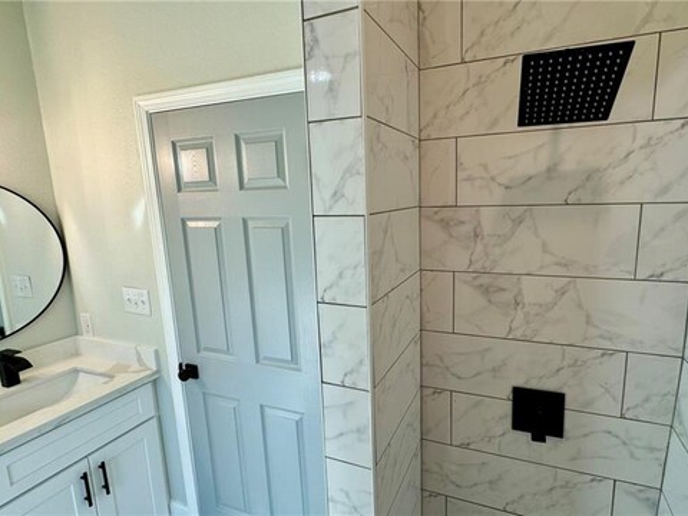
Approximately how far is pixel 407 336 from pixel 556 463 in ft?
1.91

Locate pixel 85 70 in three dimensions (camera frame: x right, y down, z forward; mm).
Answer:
(-1067, -786, 1608)

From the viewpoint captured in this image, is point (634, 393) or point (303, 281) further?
point (303, 281)

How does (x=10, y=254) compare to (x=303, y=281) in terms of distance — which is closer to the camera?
(x=303, y=281)

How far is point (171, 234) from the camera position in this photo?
1516 millimetres

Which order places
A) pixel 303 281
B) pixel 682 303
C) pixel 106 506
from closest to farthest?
pixel 682 303, pixel 303 281, pixel 106 506

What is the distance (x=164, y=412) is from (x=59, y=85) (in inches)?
60.6

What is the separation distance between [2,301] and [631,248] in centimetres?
240

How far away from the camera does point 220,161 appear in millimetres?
1344

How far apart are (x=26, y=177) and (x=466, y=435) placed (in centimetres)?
216

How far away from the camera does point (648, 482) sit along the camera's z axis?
2.77 feet

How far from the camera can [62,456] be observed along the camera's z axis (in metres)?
1.42

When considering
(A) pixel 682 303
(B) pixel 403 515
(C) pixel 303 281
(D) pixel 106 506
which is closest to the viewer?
(A) pixel 682 303

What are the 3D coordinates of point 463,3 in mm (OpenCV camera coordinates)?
(313, -657, 860)

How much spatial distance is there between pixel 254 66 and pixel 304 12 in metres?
0.57

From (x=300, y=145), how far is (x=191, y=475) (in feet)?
5.14

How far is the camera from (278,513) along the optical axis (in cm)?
150

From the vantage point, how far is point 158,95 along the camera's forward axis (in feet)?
4.65

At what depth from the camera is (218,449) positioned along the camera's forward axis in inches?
63.1

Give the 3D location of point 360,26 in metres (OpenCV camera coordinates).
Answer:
(0.04, -0.44, 0.66)

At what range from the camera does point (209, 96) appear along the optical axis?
1.31 meters

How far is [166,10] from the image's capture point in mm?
1345

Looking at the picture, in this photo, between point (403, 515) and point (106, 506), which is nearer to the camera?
point (403, 515)
